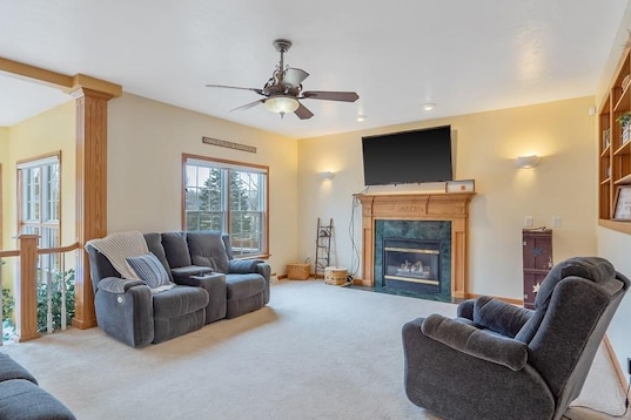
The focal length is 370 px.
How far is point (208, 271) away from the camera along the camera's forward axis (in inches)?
166

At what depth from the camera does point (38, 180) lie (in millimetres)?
5211

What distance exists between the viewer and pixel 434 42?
9.71 feet

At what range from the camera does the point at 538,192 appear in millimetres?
4658

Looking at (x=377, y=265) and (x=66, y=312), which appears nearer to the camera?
(x=66, y=312)

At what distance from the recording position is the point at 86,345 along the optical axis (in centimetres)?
337

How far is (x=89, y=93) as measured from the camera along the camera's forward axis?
383 centimetres

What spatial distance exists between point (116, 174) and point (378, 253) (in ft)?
12.9

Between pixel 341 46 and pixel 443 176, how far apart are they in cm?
292

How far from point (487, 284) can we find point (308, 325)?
2.64 meters

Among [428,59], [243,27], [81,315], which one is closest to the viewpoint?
[243,27]

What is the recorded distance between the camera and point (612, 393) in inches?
100

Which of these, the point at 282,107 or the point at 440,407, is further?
the point at 282,107

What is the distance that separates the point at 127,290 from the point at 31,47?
222 centimetres

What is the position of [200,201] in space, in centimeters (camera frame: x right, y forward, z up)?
(-166, 529, 13)

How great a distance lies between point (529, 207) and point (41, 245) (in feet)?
21.8

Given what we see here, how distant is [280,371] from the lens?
9.37ft

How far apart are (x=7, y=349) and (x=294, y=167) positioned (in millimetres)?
4778

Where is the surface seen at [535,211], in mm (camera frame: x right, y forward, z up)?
(2814, 4679, -19)

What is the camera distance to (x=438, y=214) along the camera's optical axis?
5.36m

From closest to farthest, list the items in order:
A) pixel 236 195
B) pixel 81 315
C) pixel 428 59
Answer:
pixel 428 59 → pixel 81 315 → pixel 236 195

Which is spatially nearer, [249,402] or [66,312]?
[249,402]

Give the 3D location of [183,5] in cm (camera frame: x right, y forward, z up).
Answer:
(-87, 242, 137)
